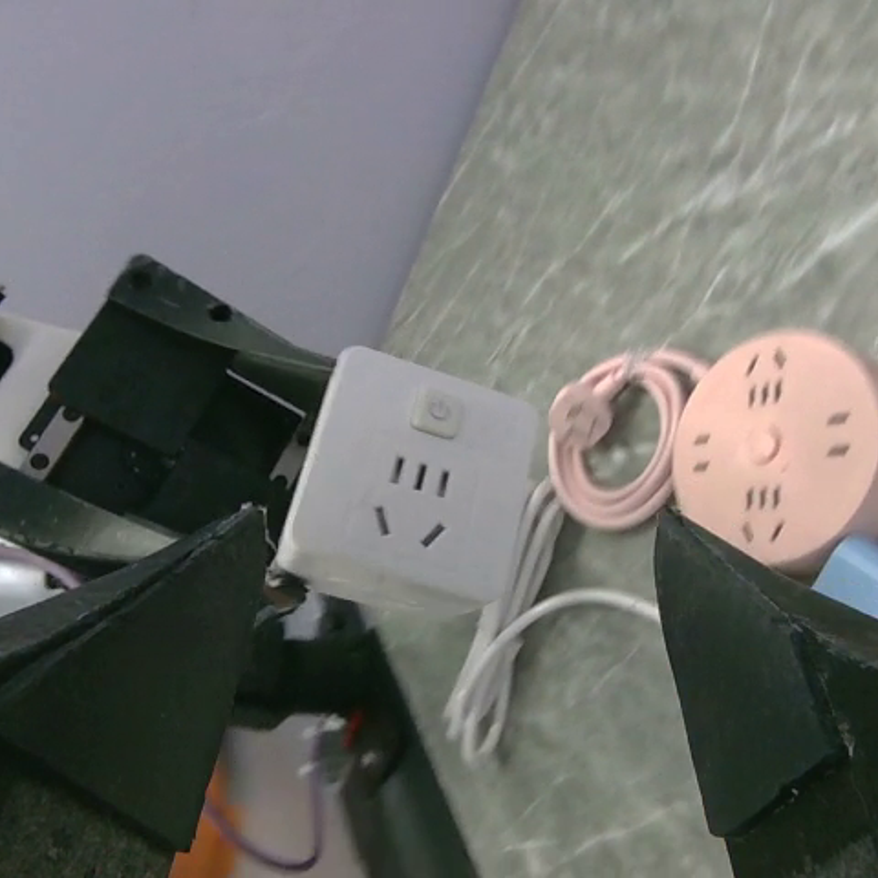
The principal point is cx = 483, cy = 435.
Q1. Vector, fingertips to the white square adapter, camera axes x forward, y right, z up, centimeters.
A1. (3.8, -1.2, 0.5)

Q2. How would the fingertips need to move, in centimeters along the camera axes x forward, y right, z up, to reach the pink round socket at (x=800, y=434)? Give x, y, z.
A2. (14.0, 13.4, 1.9)

